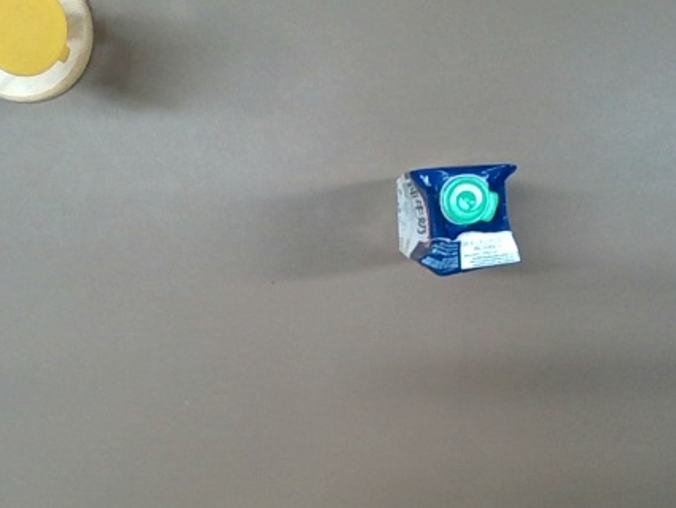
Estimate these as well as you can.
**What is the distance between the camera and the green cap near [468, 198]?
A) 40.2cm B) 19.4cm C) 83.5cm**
A) 40.2cm

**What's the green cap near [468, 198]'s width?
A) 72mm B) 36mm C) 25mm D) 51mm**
B) 36mm

